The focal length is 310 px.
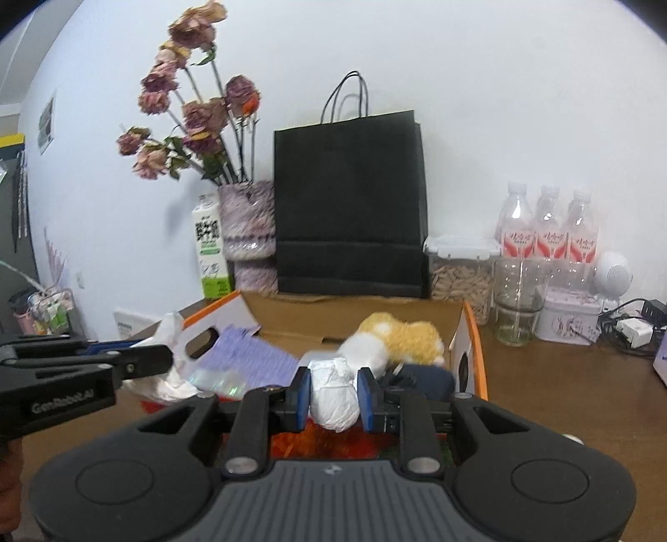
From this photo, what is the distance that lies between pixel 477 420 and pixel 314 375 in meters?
0.073

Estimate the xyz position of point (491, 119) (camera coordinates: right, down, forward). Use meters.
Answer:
(0.273, -0.317, 0.421)

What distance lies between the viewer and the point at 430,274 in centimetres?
45.7

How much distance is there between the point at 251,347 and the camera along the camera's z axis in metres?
0.359

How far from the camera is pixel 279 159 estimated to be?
19.34 inches

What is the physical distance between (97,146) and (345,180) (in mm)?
1141

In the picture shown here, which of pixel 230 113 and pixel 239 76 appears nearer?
pixel 239 76

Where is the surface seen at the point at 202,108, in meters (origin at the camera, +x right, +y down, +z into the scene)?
(-0.212, -0.310, 0.395)

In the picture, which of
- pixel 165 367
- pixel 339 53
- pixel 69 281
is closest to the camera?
pixel 165 367

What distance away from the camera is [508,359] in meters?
0.355

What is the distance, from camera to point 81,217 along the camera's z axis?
104.4 cm

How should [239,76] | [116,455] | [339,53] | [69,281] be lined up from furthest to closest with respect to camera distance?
[69,281]
[339,53]
[239,76]
[116,455]

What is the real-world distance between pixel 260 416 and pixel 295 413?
0.017 m

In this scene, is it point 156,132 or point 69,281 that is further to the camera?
point 69,281

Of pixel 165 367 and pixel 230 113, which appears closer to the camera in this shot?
pixel 165 367

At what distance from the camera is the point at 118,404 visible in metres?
0.304

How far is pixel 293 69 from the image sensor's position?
20.25 inches

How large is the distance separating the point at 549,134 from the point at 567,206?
0.132 metres

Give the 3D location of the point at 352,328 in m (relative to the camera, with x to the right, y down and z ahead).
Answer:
(0.025, 0.037, 0.423)

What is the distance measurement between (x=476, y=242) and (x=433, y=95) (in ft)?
0.914

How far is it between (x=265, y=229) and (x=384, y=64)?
396mm

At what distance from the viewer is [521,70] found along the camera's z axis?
1.171ft

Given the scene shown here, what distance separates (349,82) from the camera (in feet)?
1.607
